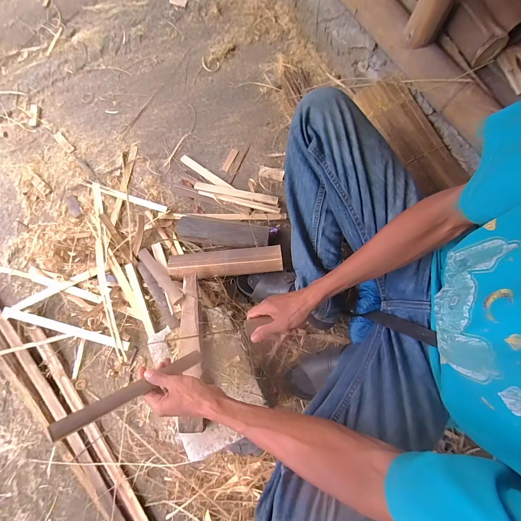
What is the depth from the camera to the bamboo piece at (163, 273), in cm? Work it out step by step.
Opposite edges: (142, 249), (179, 302)
Actual size across the view: about 16.5 cm
Size in the image = sqrt((179 - 142)^2 + (302 - 249)^2) = 65 px
Focal length: about 270 px
Depth = focal length * actual size / size in the image = 270 * 16.5 / 65 = 68.5 cm
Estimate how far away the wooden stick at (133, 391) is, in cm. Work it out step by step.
Opposite edges: (49, 435), (200, 357)
Actual size across the view: about 28.1 cm
Size in the image = sqrt((200 - 49)^2 + (435 - 357)^2) = 170 px
Depth = focal length * actual size / size in the image = 270 * 28.1 / 170 = 44.6 cm
